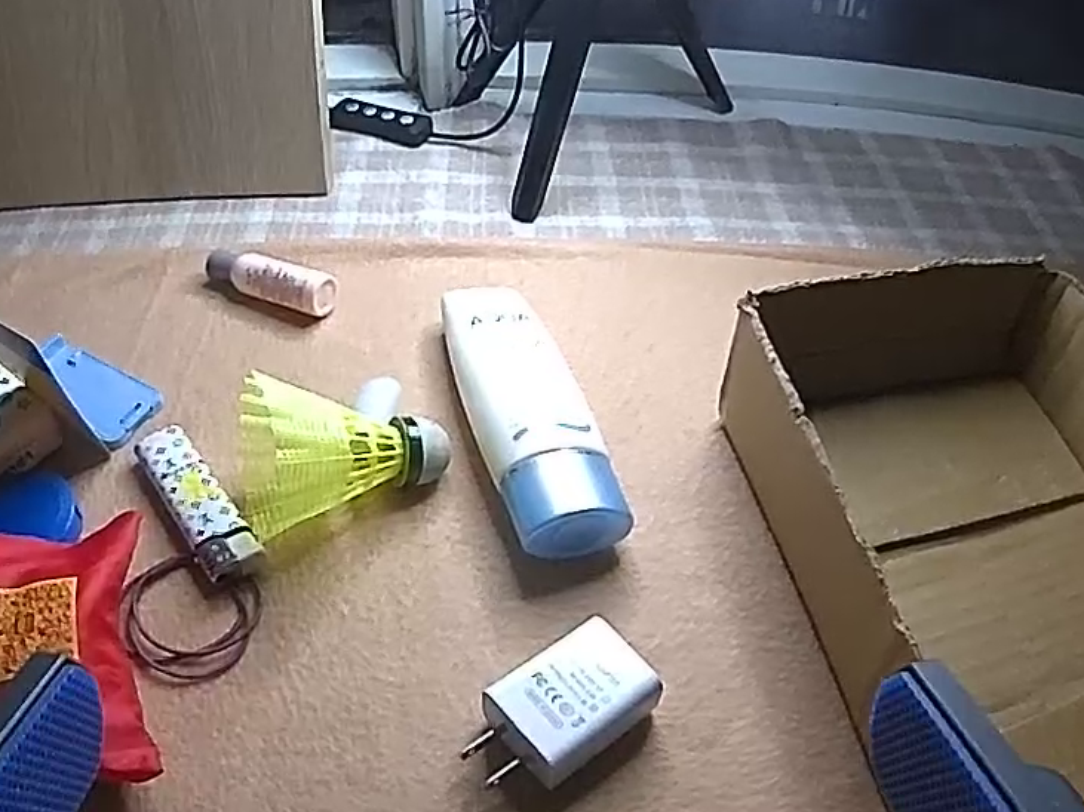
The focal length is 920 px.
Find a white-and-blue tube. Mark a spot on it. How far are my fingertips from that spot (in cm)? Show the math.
Where the fingertips would meet: at (489, 651), depth ≈ 12.9 cm
White-and-blue tube: at (534, 421), depth ≈ 34.4 cm
Forward = object depth - fingertip depth = 34.4 - 12.9 = 21.5 cm
Right of the fingertips ≈ 1.9 cm
Down from the fingertips ≈ -2.8 cm
Total distance = √(forward² + right² + down²) = √(21.5² + 1.9² + (-2.8)²) = 21.8 cm
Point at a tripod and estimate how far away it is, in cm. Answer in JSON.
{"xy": [565, 60], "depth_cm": 46.1}
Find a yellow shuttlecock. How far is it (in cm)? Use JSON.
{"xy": [324, 473], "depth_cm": 32.0}
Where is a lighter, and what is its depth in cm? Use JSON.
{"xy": [197, 507], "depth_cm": 34.1}
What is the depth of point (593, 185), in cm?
51.5
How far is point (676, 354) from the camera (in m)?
0.409
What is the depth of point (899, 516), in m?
0.335
